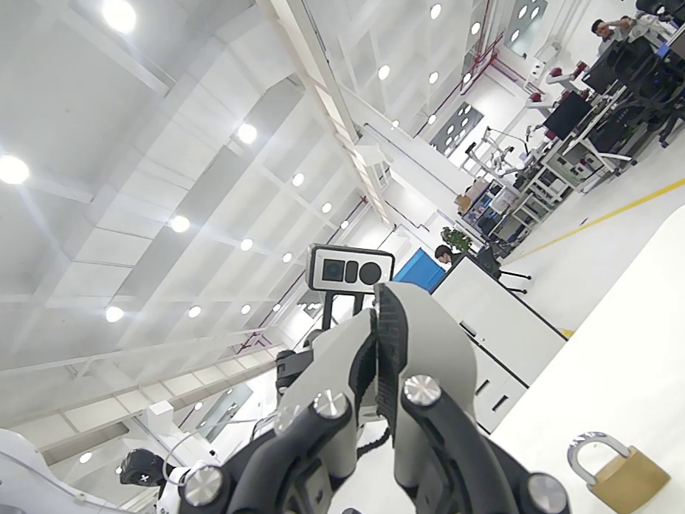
How long is the padlock, as best you can tell?
Answer:
About 6.4 centimetres, I think.
Estimate the padlock's real width, not how big it looks in the image.
Answer:
I'd estimate 4.5 centimetres.
What distance is the padlock from the camera at?
Answer:
About 23.4 centimetres.
